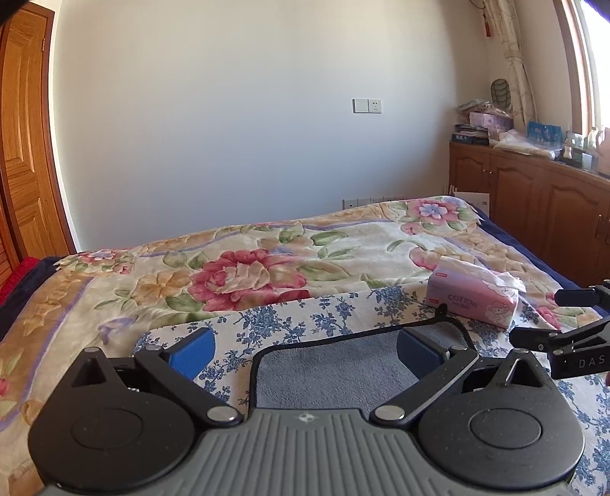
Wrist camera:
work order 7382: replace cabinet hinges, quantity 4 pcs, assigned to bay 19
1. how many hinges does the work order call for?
4 pcs
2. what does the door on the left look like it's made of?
it looks like it's made of wood.
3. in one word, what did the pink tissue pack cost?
unknown
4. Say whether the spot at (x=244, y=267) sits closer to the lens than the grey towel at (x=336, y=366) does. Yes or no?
No.
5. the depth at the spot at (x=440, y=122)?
154.2 centimetres.
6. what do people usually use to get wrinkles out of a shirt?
an iron
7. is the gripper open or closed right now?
the gripper is open.
